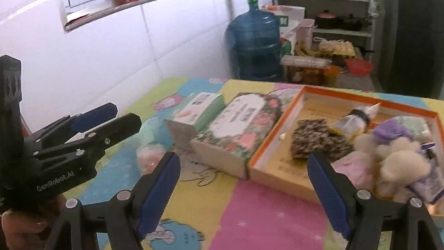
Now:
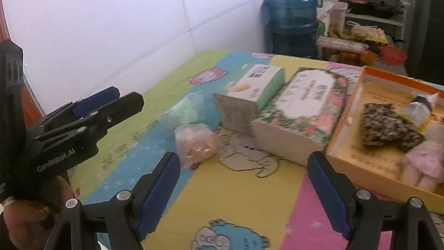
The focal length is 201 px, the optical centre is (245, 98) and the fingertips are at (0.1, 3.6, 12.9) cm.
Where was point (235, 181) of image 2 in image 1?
[181, 189]
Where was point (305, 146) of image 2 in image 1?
[231, 160]
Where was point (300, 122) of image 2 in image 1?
[225, 141]
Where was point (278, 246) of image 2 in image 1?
[210, 240]
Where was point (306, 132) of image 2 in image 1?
[229, 148]
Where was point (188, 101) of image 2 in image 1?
[147, 126]
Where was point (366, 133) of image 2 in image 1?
[292, 147]
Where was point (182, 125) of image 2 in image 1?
[142, 145]
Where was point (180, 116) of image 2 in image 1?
[140, 138]
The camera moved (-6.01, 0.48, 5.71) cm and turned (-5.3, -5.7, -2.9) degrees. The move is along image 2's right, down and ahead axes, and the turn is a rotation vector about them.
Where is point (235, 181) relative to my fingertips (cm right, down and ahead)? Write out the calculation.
Same point in image 1: (181, 189)
Lens distortion: too large to triangulate
Depth by eye ≈ 22.3 cm
Right of the camera ≈ -1.1 cm
Down from the camera ≈ 9.8 cm
Offset = (right, down, depth) − fingertips = (-1.1, 9.8, 22.3) − (0.1, 3.6, 12.9) = (-1.2, 6.2, 9.4) cm
Between the fingers? no
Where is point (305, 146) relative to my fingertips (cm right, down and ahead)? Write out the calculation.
Same point in image 1: (231, 160)
Lens distortion: too large to triangulate
Depth by eye ≈ 19.9 cm
Right of the camera ≈ 6.3 cm
Down from the camera ≈ 5.0 cm
Offset = (right, down, depth) − fingertips = (6.3, 5.0, 19.9) − (0.1, 3.6, 12.9) = (6.2, 1.4, 7.0) cm
Between the fingers? no
